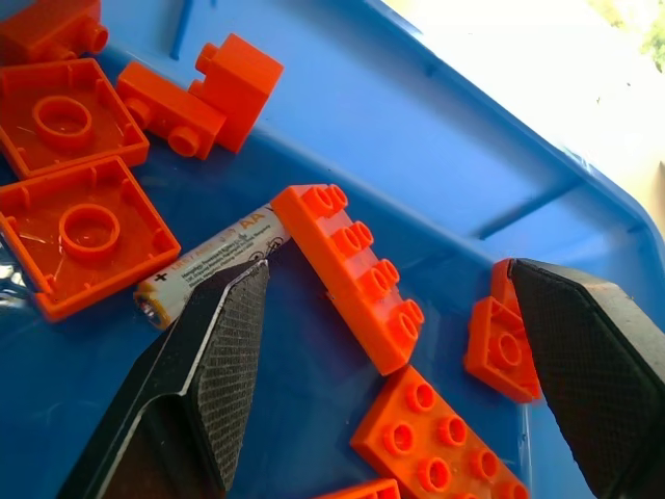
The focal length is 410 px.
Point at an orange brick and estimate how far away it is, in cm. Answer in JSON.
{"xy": [384, 321], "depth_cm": 12.7}
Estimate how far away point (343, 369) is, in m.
0.131
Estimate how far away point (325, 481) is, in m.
0.113
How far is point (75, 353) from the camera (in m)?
0.097
